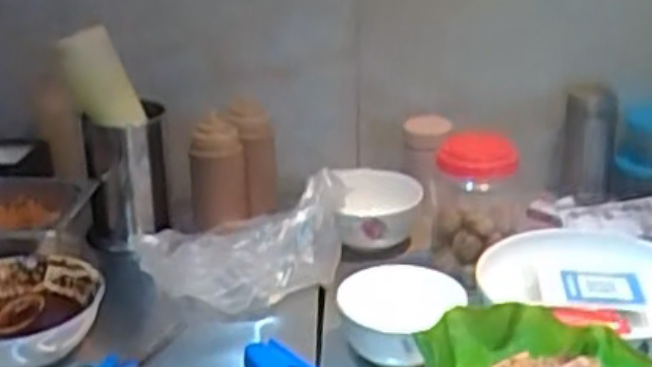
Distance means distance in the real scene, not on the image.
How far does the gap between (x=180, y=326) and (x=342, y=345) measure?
17.7 centimetres

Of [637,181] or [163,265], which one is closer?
[163,265]

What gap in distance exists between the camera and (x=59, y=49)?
1157 millimetres

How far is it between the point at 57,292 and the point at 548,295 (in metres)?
0.533

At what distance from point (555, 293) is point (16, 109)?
2.377 feet

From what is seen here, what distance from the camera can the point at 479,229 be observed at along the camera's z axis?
107.5 centimetres

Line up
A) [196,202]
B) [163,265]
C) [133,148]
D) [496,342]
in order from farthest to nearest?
[196,202] → [133,148] → [163,265] → [496,342]

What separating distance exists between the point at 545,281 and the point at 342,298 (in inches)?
8.75

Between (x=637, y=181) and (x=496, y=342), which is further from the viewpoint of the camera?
(x=637, y=181)

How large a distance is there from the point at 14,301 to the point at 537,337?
54.5 centimetres

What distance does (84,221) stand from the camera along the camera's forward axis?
1.165 meters

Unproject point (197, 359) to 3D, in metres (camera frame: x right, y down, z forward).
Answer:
(-0.131, 0.180, 0.954)

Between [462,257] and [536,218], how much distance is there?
0.269m

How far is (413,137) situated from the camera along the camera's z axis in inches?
48.74

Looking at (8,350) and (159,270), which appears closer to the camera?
(8,350)

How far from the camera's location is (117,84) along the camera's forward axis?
1132 millimetres

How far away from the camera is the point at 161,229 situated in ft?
3.709

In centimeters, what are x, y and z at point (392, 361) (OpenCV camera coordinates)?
(6.5, 17.3, 92.0)

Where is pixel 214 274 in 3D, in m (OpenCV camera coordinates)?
(-0.115, 0.095, 0.972)

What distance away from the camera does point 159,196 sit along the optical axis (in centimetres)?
113.5

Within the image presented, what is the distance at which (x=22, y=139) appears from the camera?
1.246m

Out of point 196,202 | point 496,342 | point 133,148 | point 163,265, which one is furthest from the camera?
point 196,202

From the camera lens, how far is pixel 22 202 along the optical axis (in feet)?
3.817
